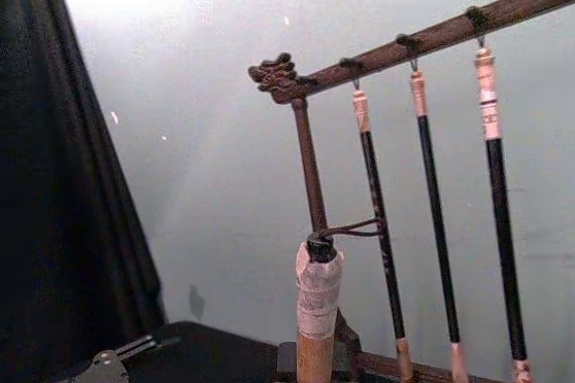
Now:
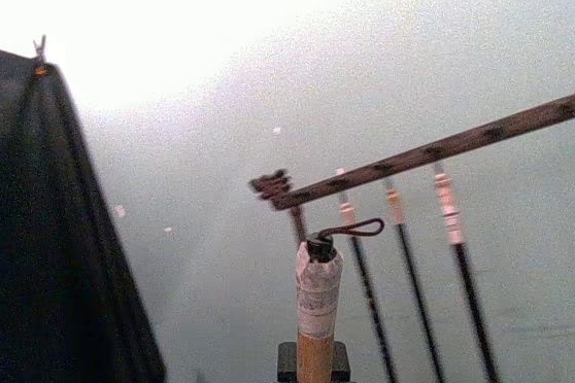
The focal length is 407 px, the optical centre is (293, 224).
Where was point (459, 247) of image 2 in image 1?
[495, 143]
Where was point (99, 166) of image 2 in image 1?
[91, 65]
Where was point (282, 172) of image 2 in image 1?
[287, 56]
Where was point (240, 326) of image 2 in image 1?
[236, 243]
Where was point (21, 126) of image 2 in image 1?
[0, 11]
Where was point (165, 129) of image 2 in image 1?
[160, 19]
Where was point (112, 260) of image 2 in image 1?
[106, 170]
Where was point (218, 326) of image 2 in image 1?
[214, 242]
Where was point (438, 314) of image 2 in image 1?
[450, 237]
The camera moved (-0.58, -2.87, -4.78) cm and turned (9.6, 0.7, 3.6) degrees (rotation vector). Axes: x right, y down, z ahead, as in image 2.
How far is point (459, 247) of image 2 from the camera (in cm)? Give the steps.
In image 1: (495, 143)
Lens distortion: small
Without the rotation = (495, 143) rotated by (-9.6, -0.7, -3.6) degrees = (481, 201)
Shift in y = 201 - 247 = -46 px
Pixels from centre = 201 - 224 = -23 px
Depth = (focal length * move down - pixels from centre * move ahead) / shift = (407 * (-2.87) - (-23) * (-4.78)) / (-46) = (-1168.09 - 109.94) / (-46) = -1278.03 / (-46) = 27.8 cm
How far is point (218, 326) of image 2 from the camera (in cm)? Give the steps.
In image 1: (214, 242)
Lens distortion: small
Without the rotation = (214, 242) rotated by (-9.6, -0.7, -3.6) degrees = (210, 317)
Shift in y = 317 - 326 = -9 px, too small to triangulate
Depth: about 74.1 cm
